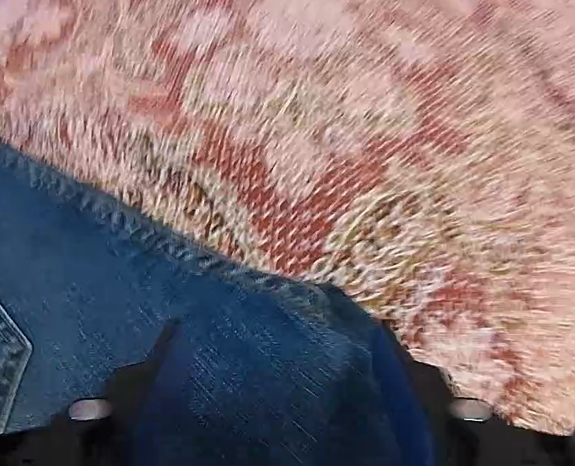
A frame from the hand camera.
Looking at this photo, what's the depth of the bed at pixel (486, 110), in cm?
24.1 cm
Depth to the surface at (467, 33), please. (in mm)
291 mm
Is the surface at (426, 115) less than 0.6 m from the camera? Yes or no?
yes
